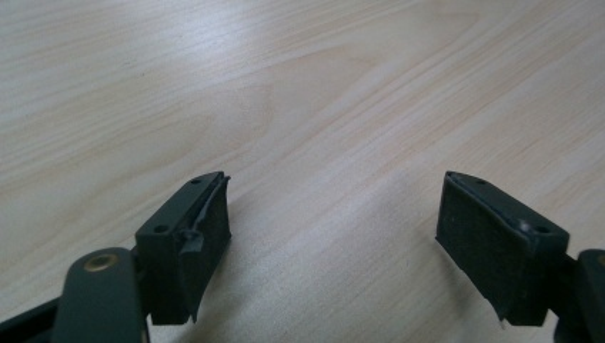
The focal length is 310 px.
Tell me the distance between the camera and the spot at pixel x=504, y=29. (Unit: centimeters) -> roughly 17.4 cm
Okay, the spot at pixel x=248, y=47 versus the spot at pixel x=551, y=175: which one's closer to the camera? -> the spot at pixel x=551, y=175
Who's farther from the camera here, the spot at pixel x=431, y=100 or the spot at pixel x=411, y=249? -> the spot at pixel x=431, y=100
